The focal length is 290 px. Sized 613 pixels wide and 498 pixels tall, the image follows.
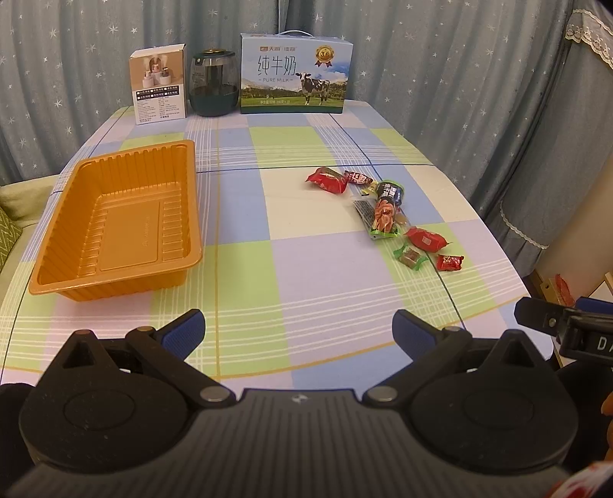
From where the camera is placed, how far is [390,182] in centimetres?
42.9

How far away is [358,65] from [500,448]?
1003 millimetres

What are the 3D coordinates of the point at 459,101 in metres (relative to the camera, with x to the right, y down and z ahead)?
(0.693, -0.611, 0.988)

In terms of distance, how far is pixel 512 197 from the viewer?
1.134m

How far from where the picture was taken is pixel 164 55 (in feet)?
1.657

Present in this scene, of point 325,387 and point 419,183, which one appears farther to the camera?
point 419,183

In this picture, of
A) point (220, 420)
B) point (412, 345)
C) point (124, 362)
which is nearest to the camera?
point (220, 420)

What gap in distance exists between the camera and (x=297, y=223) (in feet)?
1.348

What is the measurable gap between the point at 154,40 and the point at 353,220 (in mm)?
806

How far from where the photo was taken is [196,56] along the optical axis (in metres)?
0.541

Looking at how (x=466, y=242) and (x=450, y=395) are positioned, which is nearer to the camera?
(x=450, y=395)

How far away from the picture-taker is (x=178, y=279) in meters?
0.300

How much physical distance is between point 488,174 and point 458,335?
1.576 m

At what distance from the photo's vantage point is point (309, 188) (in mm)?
469

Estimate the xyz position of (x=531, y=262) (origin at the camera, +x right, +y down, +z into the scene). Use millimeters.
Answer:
(1246, 108, 1157)

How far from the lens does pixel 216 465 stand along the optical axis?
0.125ft

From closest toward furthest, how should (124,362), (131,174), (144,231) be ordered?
(124,362) < (144,231) < (131,174)

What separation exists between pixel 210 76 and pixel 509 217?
142.4 centimetres

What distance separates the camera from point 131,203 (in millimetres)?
404

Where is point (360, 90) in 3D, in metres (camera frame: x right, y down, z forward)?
(0.211, -0.523, 0.867)

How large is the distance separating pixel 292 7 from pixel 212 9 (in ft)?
0.822

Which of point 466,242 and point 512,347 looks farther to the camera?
point 466,242

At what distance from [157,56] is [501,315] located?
837 millimetres
